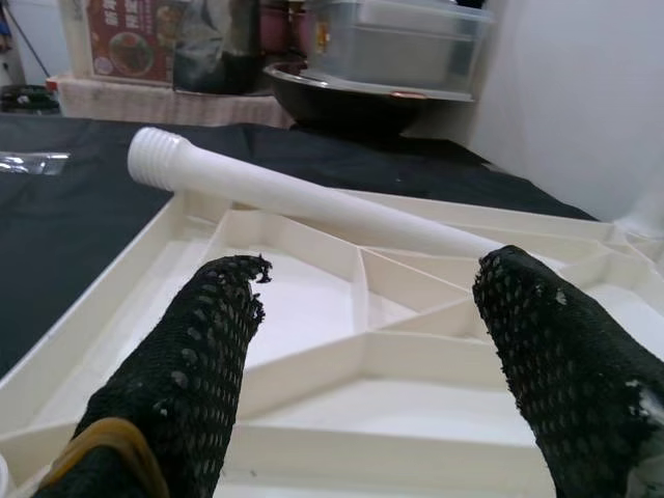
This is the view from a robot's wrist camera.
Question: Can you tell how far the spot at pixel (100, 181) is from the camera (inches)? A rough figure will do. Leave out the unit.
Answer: 18

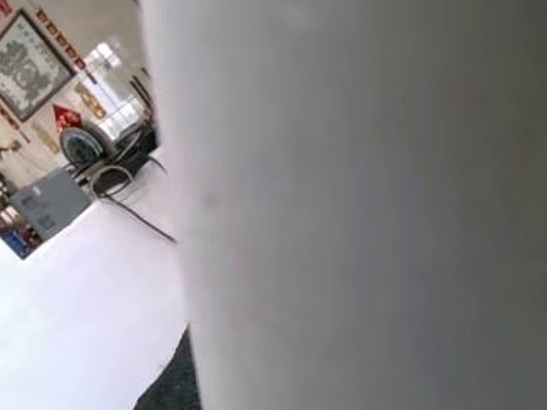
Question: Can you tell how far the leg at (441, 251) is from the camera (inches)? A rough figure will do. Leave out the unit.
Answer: 2

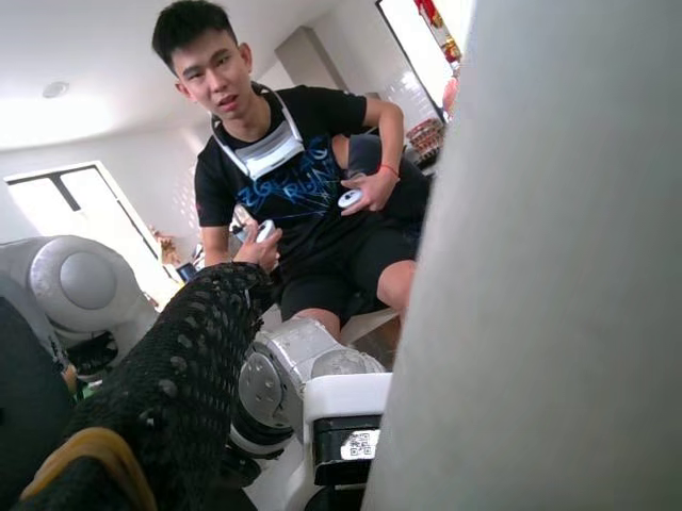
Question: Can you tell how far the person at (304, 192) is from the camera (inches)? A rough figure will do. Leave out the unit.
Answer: 39

